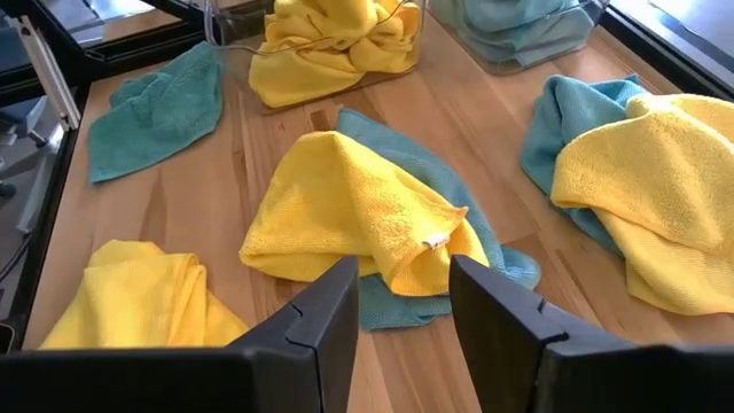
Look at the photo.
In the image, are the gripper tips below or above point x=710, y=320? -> The gripper tips appear above point x=710, y=320 in the image.
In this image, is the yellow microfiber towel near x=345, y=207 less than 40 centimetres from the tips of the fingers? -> Yes.
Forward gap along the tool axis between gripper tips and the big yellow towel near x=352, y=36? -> Around 39.1 centimetres to go.
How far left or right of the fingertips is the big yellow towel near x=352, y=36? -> 3.8 centimetres left or so.
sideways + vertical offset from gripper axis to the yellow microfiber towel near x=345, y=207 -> You'd move 3.6 centimetres left and 5.8 centimetres down.
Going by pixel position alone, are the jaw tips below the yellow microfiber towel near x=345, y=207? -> Yes.
